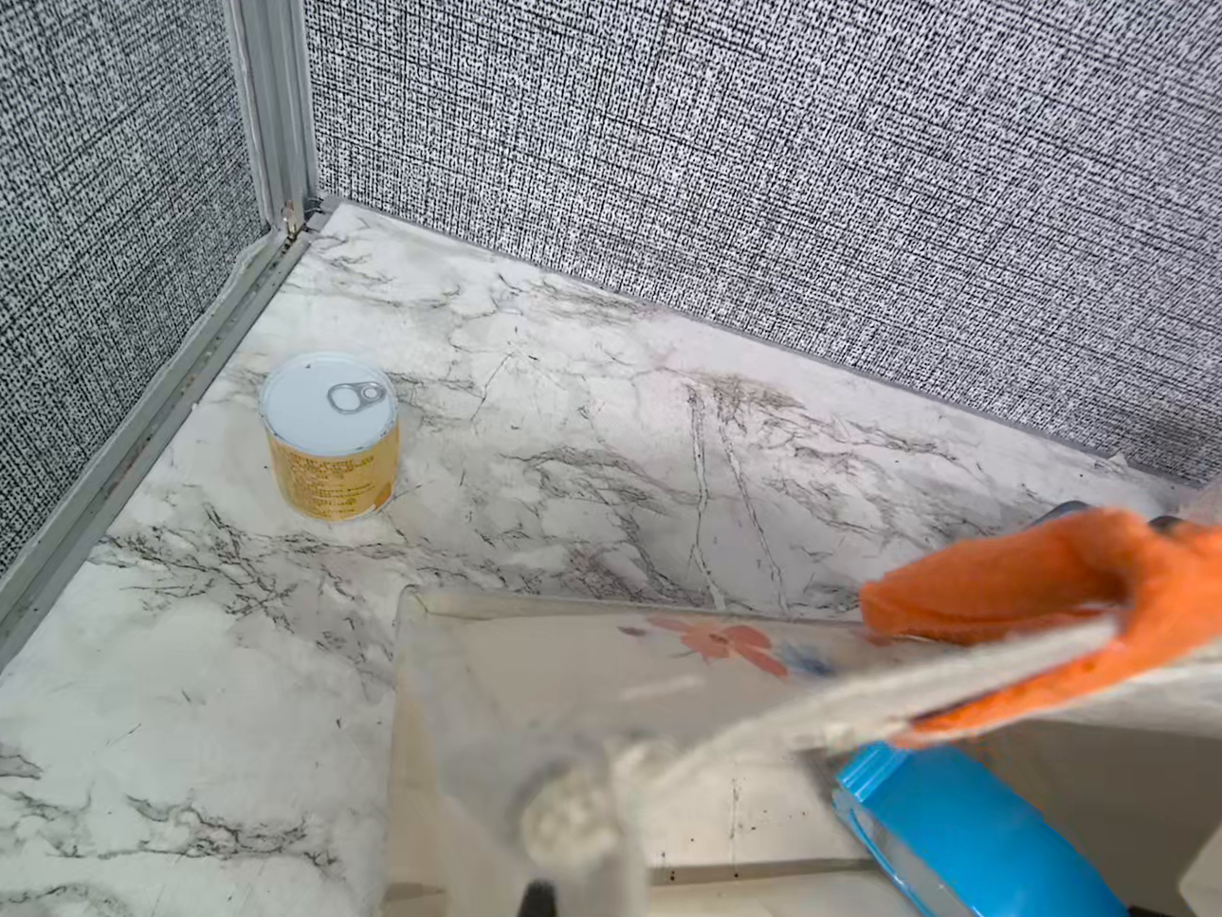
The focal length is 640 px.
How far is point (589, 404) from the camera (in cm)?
48.8
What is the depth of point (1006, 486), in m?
0.541
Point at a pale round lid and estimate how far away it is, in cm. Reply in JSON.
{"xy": [329, 397], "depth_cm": 36.2}
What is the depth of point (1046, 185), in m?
0.482
